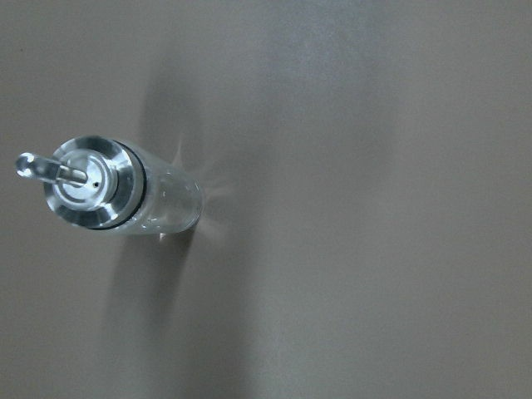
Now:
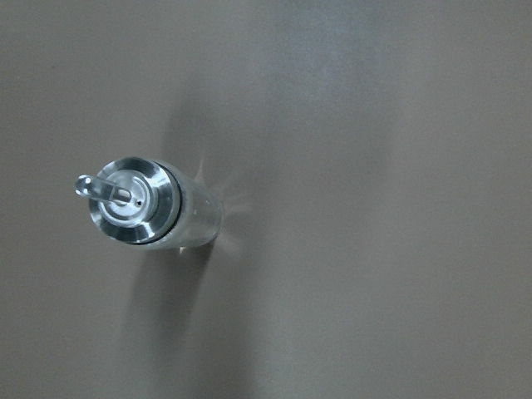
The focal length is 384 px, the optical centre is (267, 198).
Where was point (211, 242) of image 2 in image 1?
[192, 228]
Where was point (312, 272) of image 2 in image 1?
[297, 256]
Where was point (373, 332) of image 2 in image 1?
[362, 317]
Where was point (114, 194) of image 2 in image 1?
[65, 174]
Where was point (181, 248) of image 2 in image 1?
[161, 235]
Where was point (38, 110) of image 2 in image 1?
[8, 95]
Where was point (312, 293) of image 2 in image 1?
[298, 279]
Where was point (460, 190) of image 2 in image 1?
[450, 168]
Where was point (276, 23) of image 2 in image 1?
out of view
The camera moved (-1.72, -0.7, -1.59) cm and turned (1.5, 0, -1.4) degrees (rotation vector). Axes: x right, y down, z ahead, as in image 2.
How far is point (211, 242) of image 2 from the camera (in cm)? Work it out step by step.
In image 1: (192, 228)
Lens distortion: small
With the camera's turn undone = (192, 228) rotated by (-1.5, 0, 1.4) degrees = (191, 236)
Parallax in x = 191 − 211 = -20 px
Pixels from centre = 191 − 267 = -76 px
Depth = (focal length × move right − pixels from centre × move ahead) ÷ parallax = (384 × (-1.72) − (-76) × (-1.59)) ÷ (-20) = (-660.48 − 120.84) ÷ (-20) = -781.32 ÷ (-20) = 39.1 cm
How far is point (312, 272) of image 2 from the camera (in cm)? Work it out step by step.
In image 1: (297, 256)
Lens distortion: small
With the camera's turn undone = (297, 256) rotated by (-1.5, 0, 1.4) degrees = (296, 267)
Parallax in x = 296 − 312 = -16 px
Pixels from centre = 296 − 267 = 29 px
Depth = (focal length × move right − pixels from centre × move ahead) ÷ parallax = (384 × (-1.72) − 29 × (-1.59)) ÷ (-16) = (-660.48 − (-46.11)) ÷ (-16) = -614.37 ÷ (-16) = 38.4 cm
